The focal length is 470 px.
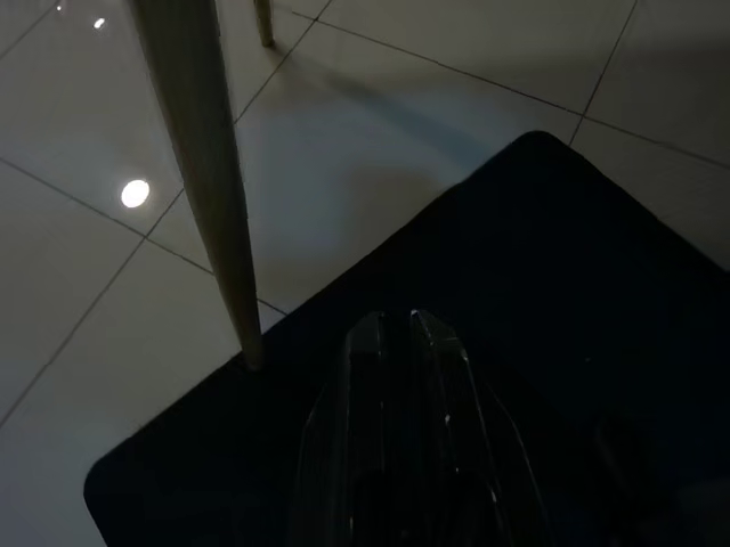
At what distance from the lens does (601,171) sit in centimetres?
85.6

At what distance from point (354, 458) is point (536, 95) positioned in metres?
0.981

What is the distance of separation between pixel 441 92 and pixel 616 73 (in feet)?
1.168

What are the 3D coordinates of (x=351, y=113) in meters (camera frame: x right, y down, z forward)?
(-0.038, -0.307, 0.917)

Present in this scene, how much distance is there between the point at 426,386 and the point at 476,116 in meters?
0.899

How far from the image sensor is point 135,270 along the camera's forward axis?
83.0 centimetres

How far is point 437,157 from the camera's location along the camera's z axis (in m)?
0.873

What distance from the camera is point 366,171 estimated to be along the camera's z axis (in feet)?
2.858

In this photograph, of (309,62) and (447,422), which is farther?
(309,62)

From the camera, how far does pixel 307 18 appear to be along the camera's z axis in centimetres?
100.6

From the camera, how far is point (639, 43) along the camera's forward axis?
3.111ft

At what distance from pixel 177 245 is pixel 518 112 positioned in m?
0.699

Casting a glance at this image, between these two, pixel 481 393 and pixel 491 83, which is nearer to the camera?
pixel 481 393

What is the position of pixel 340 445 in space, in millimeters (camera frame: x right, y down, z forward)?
(-5, 27, 69)

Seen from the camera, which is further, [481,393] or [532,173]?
[532,173]

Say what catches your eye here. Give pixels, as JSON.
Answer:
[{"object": "black mat", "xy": [570, 286]}, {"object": "table leg", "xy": [200, 171]}]

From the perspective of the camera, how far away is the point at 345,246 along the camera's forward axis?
826 mm

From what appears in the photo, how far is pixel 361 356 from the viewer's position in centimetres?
8.5
